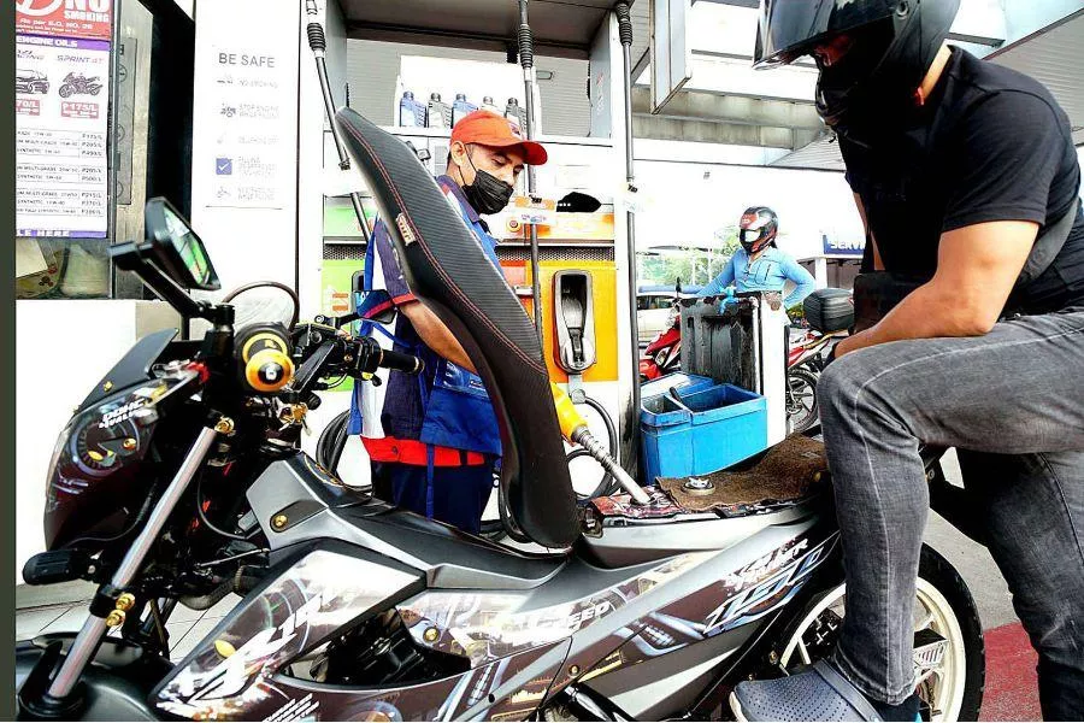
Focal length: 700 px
Depth reading at the blue plastic crate seen at <701, 430>? Round it. Spell it out.
Answer:
Two hundred thirty-four centimetres.
Estimate the distance between the camera and the brown mat seen at <758, 478>. Round it. Spell it out.
Answer:
One hundred seventeen centimetres.
Not the pixel distance, the real one: how far is the fuel nozzle seen at <591, 444> from the black seat cover seen at <473, 325>? Round it. Spell it out.
Answer:
Twenty-eight centimetres.
